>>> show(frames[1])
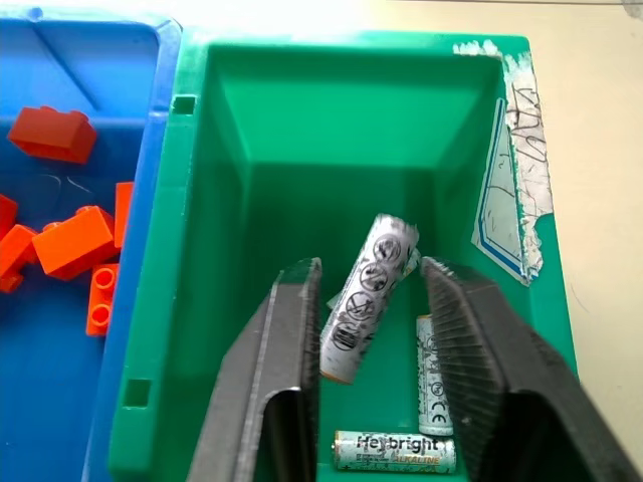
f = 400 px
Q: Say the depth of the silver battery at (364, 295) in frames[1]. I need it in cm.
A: approximately 13.3 centimetres
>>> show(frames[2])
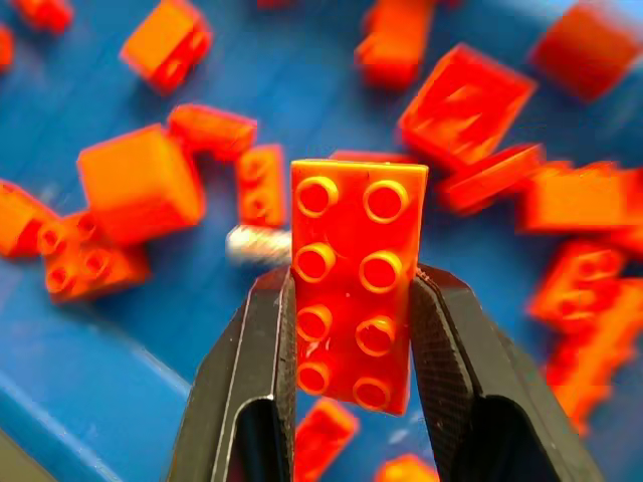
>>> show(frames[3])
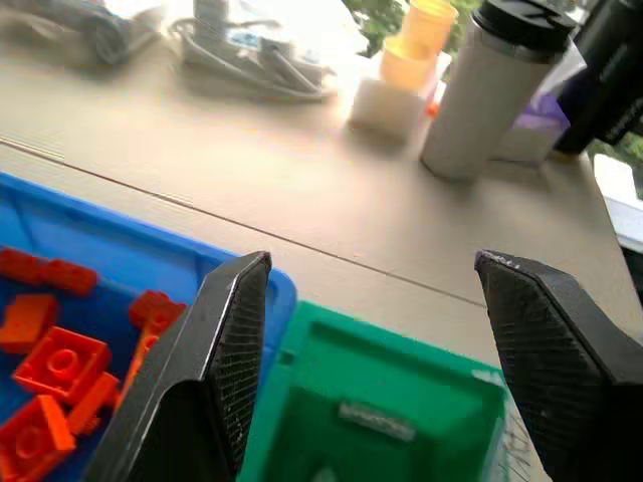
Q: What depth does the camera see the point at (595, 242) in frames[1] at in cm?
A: approximately 19.7 centimetres
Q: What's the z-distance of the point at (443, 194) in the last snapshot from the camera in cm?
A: approximately 39.5 centimetres
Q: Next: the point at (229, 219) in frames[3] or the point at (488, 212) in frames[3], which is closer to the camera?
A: the point at (229, 219) in frames[3]
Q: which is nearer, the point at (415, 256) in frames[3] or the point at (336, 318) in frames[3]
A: the point at (336, 318) in frames[3]
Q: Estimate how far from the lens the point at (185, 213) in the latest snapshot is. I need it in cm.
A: approximately 30.9 centimetres
